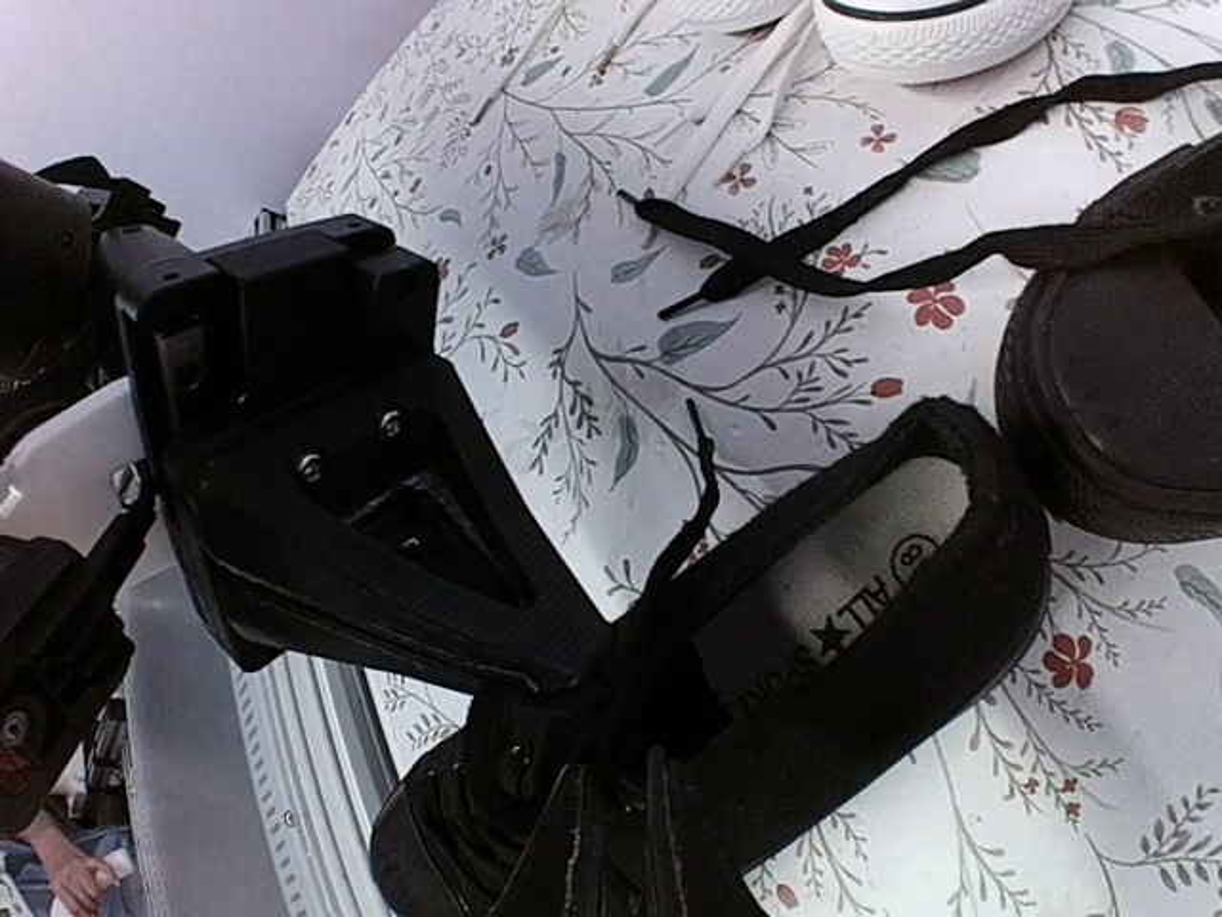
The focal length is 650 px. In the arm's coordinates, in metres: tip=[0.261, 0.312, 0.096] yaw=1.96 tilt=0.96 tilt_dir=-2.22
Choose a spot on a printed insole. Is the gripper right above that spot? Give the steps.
Printed insole: at (804, 612)
Where the gripper would land: (726, 759)
Error right in the picture: about 0.005 m
Error up in the picture: about 0.031 m
Picture right, in the arm's axes = (cos(yaw), sin(yaw)) = (cos(1.96), sin(1.96)) = (-0.379, 0.925)
Picture up, in the arm's axes = (-sin(yaw), cos(yaw)) = (-0.925, -0.379)
Move = error right * picture right + error up * picture up = 0.005 * (-0.379, 0.925) + 0.031 * (-0.925, -0.379) = (-0.031, -0.007) m
Target = tip + move = (0.261, 0.312) + (-0.031, -0.007) = (0.230, 0.305) m
Length of the move = sqrt((-0.031)^2 + (-0.007)^2) = 0.032 m
Lined up (within 0.02 m)? 0.032 >= 0.02, so no
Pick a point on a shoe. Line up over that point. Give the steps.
Shoe: at (816, 698)
Where the gripper would land: (726, 759)
Error right in the picture: about 0.020 m
Error up in the picture: about 0.011 m
Picture right, in the arm's axes = (cos(yaw), sin(yaw)) = (cos(1.96), sin(1.96)) = (-0.379, 0.925)
Picture up, in the arm's axes = (-sin(yaw), cos(yaw)) = (-0.925, -0.379)
Move = error right * picture right + error up * picture up = 0.020 * (-0.379, 0.925) + 0.011 * (-0.925, -0.379) = (-0.018, 0.014) m
Target = tip + move = (0.261, 0.312) + (-0.018, 0.014) = (0.243, 0.326) m
Length of the move = sqrt((-0.018)^2 + 0.014^2) = 0.023 m
Lined up to begin with (within 0.02 m)? 0.023 >= 0.02, so no
